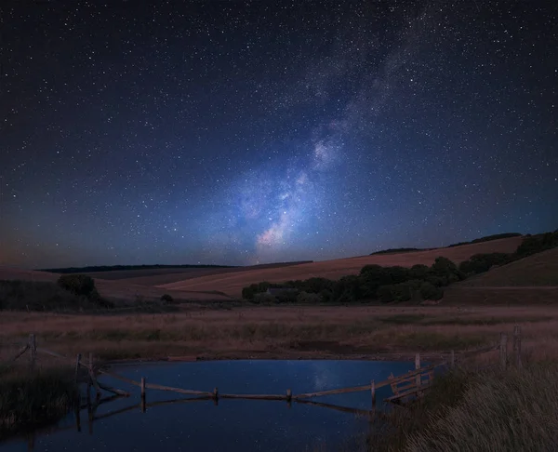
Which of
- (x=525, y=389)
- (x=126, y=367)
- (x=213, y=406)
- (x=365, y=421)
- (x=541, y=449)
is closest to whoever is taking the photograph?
(x=541, y=449)

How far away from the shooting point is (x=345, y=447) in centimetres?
1129

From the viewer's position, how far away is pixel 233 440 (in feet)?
48.9

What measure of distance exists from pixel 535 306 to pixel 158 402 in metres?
46.7

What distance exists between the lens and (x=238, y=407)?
60.5ft

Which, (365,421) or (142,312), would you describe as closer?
(365,421)

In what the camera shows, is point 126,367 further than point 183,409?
Yes

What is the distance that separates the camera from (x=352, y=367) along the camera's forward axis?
25.7m

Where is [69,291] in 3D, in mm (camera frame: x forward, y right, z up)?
(56000, -20591, -6437)

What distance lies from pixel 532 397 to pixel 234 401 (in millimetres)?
12619

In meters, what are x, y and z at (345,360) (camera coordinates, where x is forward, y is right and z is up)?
(27.84, 3.25, -6.56)

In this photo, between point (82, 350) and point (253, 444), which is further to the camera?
point (82, 350)

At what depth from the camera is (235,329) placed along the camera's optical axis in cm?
3541

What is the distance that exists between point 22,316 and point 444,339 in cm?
2699

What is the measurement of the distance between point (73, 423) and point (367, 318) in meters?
28.5

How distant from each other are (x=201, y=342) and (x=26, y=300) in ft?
78.9

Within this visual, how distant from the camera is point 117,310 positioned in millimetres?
51906

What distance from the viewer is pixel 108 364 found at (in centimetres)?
2652

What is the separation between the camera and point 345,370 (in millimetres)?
24969

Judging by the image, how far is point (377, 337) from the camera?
111 feet

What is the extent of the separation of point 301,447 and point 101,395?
967 centimetres

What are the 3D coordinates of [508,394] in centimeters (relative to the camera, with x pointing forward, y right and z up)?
(921, 370, -273)

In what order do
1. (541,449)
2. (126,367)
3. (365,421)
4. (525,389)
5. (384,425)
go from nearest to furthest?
(541,449) < (525,389) < (384,425) < (365,421) < (126,367)
